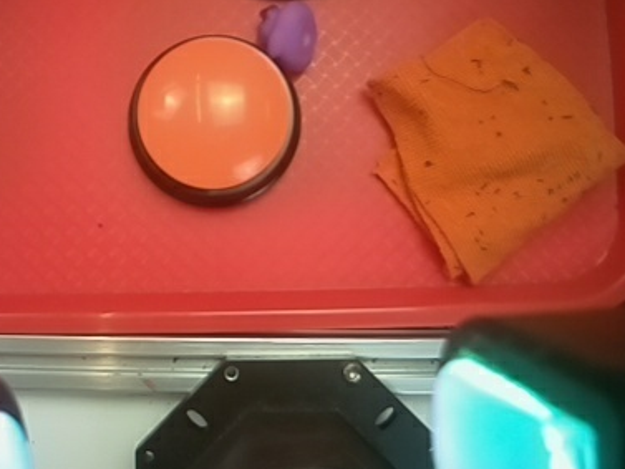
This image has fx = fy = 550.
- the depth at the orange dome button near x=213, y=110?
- Its depth is about 24.8 centimeters.
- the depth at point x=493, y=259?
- Its depth is about 28.4 centimeters.
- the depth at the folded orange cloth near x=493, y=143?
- Its depth is about 26.7 centimeters.
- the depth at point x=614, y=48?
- Its depth is about 31.0 centimeters.
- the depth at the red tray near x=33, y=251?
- Its depth is about 26.6 centimeters.
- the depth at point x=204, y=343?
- Its depth is about 27.8 centimeters.
